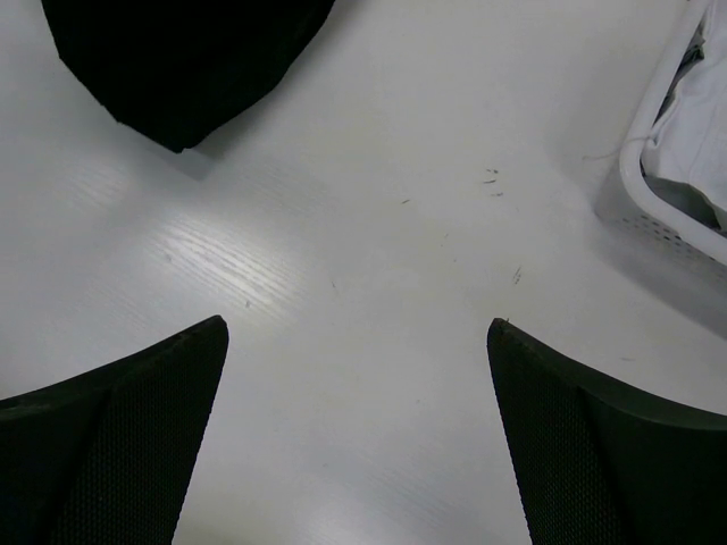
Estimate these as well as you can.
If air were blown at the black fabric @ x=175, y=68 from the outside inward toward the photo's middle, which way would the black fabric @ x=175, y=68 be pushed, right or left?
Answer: right
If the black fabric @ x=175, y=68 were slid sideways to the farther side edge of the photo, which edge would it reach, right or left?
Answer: right
